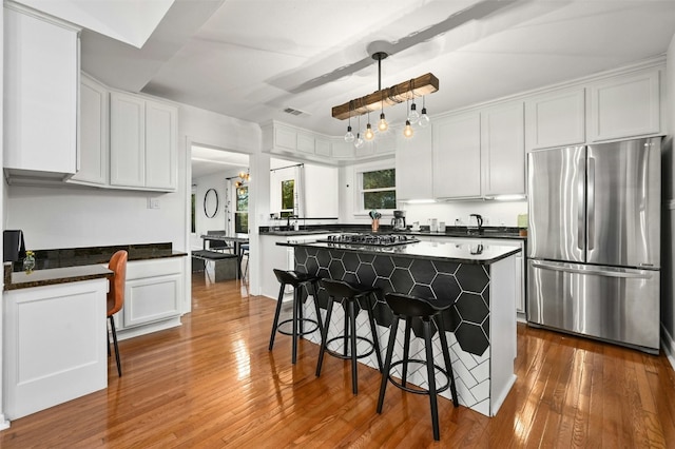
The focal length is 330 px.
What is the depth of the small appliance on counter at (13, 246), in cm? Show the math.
Endpoints: (14, 229), (14, 262)
True size ~ 21.6 cm
Size in pixels = 262 - 229 = 33 px
Depth = focal length * true size / size in pixels = 330 * 21.6 / 33 = 216.0 cm
